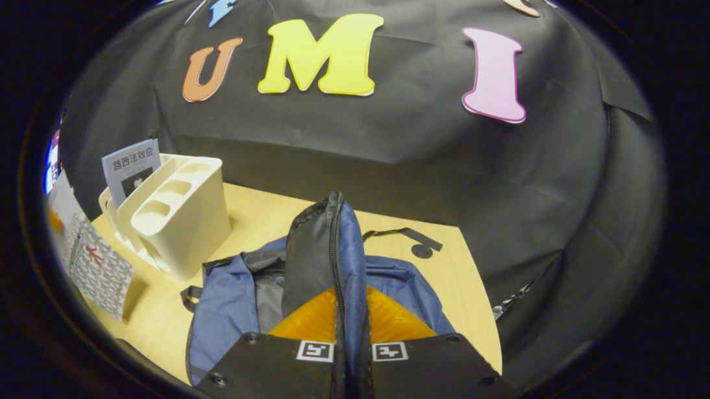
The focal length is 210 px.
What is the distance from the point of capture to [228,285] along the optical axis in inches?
11.45

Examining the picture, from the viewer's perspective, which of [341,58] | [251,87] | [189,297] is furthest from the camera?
[251,87]

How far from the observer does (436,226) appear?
1.893 feet

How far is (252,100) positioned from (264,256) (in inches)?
20.34

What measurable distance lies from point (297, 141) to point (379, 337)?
559 millimetres

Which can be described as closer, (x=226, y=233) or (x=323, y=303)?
(x=323, y=303)

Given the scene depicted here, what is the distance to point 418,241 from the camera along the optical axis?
0.514 meters

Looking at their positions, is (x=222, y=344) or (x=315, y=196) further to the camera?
(x=315, y=196)

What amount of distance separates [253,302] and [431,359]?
31.4 centimetres

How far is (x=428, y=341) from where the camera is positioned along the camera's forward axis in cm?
6.2

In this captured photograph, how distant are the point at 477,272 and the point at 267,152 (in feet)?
2.226

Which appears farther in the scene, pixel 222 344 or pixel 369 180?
pixel 369 180

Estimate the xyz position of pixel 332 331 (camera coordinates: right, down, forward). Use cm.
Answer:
(-1.0, 7.0, 8.1)

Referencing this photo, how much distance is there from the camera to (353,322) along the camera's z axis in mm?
91

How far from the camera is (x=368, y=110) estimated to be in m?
0.469

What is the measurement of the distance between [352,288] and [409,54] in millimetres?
535

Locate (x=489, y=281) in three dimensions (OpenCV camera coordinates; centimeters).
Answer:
(44.1, 29.4, 54.8)

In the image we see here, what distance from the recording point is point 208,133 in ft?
2.003

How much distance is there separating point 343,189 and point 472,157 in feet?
1.148

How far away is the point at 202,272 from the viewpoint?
294 millimetres

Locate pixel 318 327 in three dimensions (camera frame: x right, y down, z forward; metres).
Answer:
(-0.017, 0.070, 0.084)

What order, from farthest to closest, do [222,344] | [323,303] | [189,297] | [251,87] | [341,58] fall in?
[251,87]
[341,58]
[189,297]
[222,344]
[323,303]

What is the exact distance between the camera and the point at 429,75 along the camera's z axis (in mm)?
390
